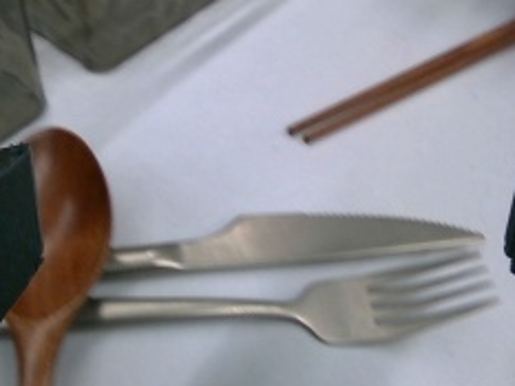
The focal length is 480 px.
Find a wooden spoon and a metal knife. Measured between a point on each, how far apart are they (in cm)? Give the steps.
Wooden spoon: at (76, 208), depth: about 16.5 cm
Metal knife: at (279, 239), depth: about 18.1 cm
Offset across the image: about 7.3 cm
Depth offset = 18.1 - 16.5 = 1.6 cm
Total distance = sqrt(offset across the image^2 + depth offset^2) = sqrt(7.3^2 + 1.6^2) = 7.5 cm
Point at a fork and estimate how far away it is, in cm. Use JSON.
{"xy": [368, 309], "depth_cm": 16.9}
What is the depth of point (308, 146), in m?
0.221
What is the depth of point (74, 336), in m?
0.152
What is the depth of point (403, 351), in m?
0.163
